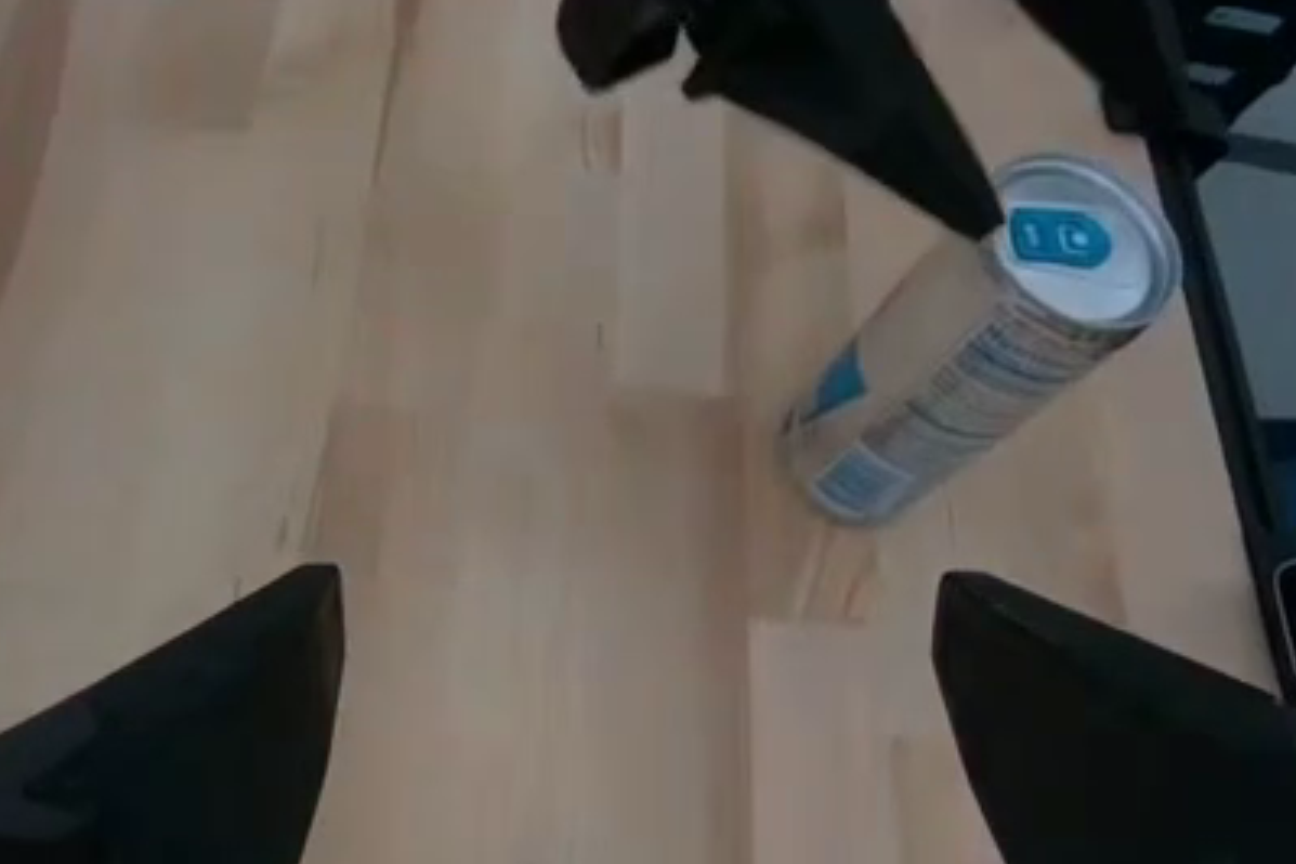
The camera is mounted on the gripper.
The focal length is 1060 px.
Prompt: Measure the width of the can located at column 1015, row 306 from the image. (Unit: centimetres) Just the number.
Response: 4.7

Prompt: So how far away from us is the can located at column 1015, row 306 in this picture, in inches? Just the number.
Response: 9.4

